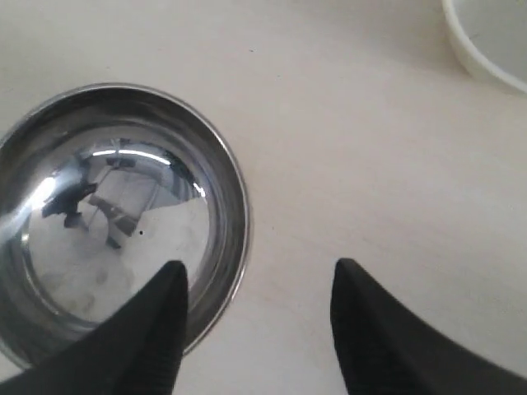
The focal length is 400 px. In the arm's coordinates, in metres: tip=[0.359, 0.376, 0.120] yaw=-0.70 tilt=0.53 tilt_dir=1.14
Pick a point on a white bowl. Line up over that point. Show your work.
White bowl: at (489, 40)
Going straight down, the gripper lands at: (286, 267)
Gap right in the picture ~ 0.118 m
Gap up in the picture ~ 0.135 m
Picture right, in the arm's axes = (cos(yaw), sin(yaw)) = (cos(-0.70), sin(-0.70)) = (0.765, -0.644)
Picture up, in the arm's axes = (-sin(yaw), cos(yaw)) = (0.644, 0.765)
Move = gap right * picture right + gap up * picture up = 0.118 * (0.765, -0.644) + 0.135 * (0.644, 0.765) = (0.177, 0.027) m
Target = tip + move = (0.359, 0.376) + (0.177, 0.027) = (0.536, 0.403) m
Distance to move = sqrt(0.177**2 + 0.027**2) = 0.179 m
Lined up already (within 0.02 m)? 0.179 >= 0.02, so no
